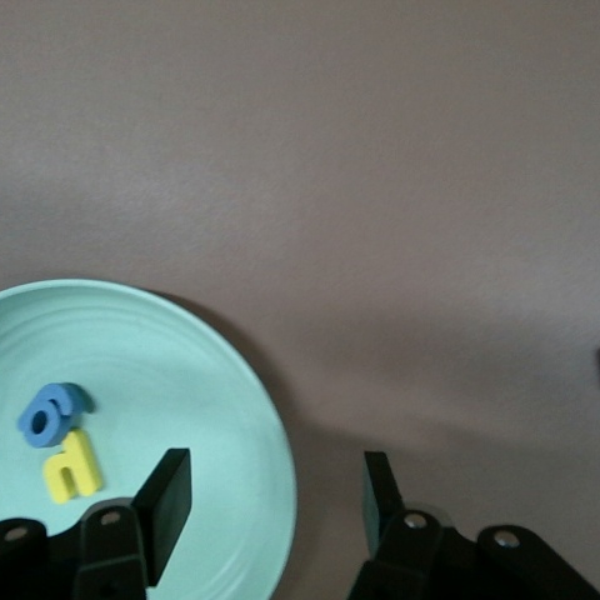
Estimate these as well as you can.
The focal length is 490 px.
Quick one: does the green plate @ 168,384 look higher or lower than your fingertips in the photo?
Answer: In the photo, the green plate @ 168,384 appears higher than the fingertips.
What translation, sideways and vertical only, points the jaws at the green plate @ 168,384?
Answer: 5.9 cm left and 1.6 cm up in the tool frame.
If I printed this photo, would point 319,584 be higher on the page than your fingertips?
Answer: No.
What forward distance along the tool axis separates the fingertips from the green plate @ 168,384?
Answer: Roughly 7.9 cm.
